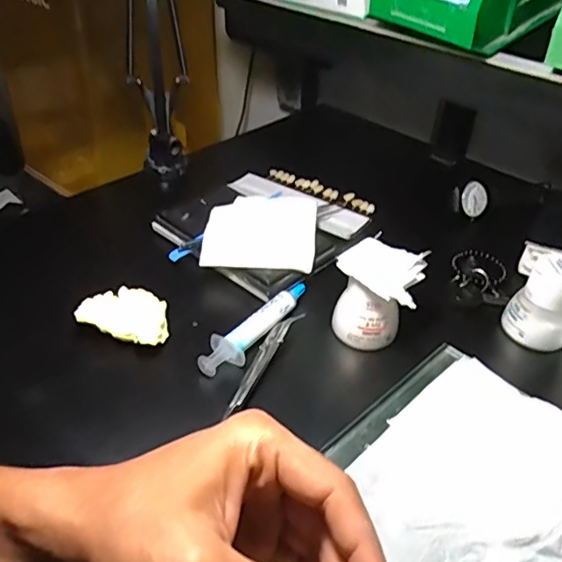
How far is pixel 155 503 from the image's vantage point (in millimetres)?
207

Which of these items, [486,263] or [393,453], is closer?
[393,453]

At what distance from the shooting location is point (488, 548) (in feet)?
0.925

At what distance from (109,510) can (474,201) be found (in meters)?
0.471

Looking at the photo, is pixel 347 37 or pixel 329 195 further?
pixel 347 37

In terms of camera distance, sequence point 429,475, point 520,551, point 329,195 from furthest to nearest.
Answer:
1. point 329,195
2. point 429,475
3. point 520,551

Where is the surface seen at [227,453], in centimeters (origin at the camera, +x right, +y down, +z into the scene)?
(-2.2, 7.0, 22.0)

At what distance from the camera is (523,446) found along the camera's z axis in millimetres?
333

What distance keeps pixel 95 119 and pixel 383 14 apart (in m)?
0.547

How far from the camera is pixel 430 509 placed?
0.299 metres

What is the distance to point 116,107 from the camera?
823mm

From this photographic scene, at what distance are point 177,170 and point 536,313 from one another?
396 millimetres

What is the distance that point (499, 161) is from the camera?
654mm

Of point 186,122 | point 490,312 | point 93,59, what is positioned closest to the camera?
point 490,312

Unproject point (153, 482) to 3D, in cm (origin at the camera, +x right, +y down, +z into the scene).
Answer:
(-5.0, 8.0, 21.4)

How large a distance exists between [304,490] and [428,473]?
13.1 centimetres

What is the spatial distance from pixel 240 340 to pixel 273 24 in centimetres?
50.5

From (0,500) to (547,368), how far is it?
1.314 feet

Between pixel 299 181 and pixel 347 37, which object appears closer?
pixel 299 181

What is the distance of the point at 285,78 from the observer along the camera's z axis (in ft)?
2.501

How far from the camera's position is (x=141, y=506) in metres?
0.206

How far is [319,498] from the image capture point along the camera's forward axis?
213mm

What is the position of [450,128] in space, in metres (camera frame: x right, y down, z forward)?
(0.202, -0.182, 0.649)
